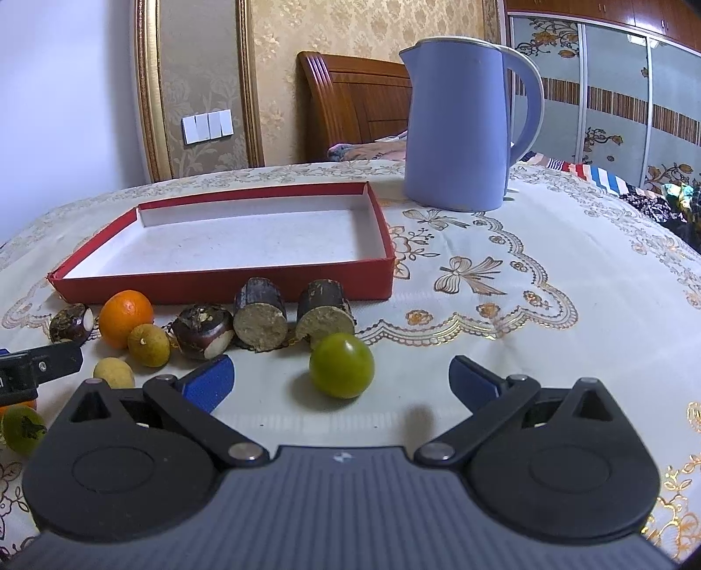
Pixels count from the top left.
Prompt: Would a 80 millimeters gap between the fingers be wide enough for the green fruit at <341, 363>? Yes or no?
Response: yes

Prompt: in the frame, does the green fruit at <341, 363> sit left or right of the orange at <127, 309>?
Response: right

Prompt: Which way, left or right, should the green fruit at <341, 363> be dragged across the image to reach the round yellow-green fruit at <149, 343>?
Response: left

